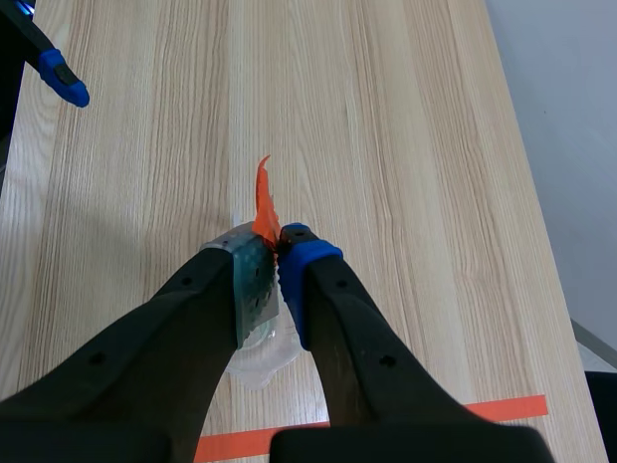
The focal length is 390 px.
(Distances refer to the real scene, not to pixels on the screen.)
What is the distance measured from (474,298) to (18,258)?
456 millimetres

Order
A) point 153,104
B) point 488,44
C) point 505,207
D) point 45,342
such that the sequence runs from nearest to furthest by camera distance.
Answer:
point 45,342
point 153,104
point 505,207
point 488,44

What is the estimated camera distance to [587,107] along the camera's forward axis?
70.1 cm

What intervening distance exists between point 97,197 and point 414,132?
369mm

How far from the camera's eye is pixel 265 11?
49.3 cm

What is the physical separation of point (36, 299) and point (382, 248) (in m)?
0.332

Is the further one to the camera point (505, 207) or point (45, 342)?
point (505, 207)

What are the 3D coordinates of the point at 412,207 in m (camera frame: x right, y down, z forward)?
(0.122, -0.028, 0.456)

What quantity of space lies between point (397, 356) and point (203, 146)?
38.7 cm

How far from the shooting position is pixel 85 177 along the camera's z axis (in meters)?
0.375

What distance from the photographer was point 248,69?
459 mm

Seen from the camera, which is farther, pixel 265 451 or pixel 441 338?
pixel 441 338

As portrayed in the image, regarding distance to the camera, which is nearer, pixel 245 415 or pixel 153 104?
pixel 245 415

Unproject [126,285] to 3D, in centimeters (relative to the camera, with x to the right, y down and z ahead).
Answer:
(-16.5, 4.9, 35.4)

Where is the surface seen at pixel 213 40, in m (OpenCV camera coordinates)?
(-0.113, -0.228, 0.460)

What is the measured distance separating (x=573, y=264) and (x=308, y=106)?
951 mm

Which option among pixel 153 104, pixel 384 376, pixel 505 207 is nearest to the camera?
pixel 384 376

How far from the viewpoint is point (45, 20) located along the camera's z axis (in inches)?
16.33

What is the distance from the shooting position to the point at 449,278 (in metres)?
0.438

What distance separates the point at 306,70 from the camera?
18.89 inches

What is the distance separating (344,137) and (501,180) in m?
0.217

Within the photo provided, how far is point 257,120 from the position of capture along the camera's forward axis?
44.0 cm

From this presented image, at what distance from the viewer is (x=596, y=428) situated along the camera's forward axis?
1.395 ft
